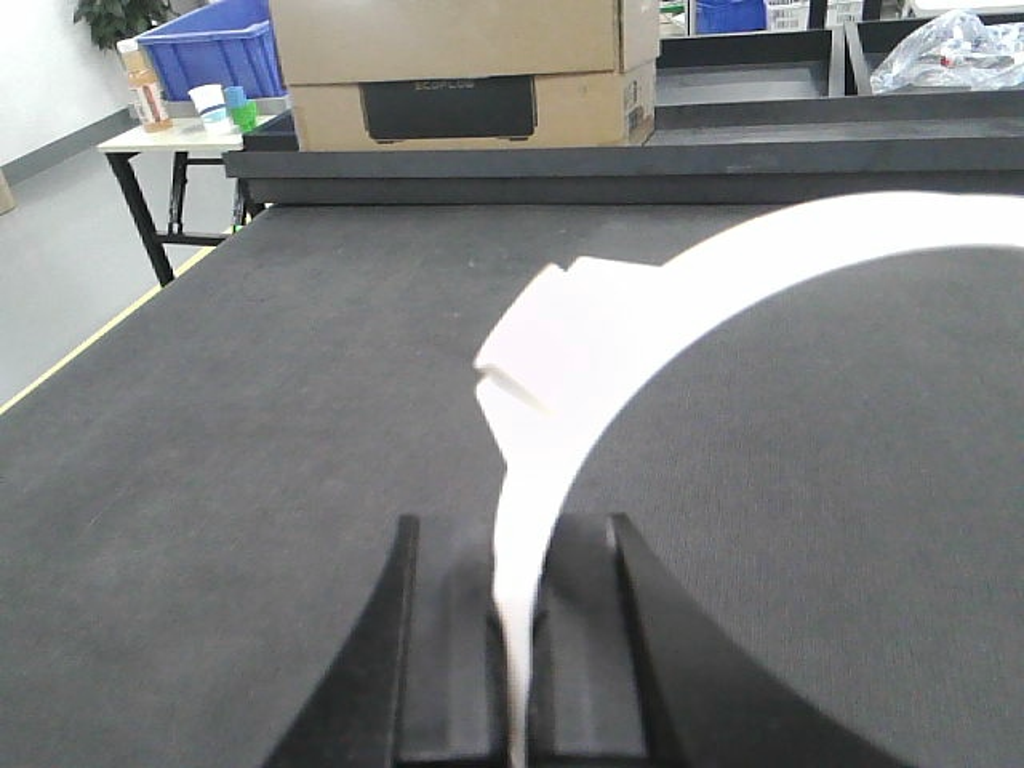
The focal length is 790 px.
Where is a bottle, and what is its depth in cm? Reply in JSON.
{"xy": [144, 80], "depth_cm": 171.7}
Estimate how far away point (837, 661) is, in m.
0.437
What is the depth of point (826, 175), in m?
0.916
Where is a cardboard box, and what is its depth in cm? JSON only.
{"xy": [381, 72], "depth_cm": 102.8}
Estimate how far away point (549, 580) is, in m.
0.097
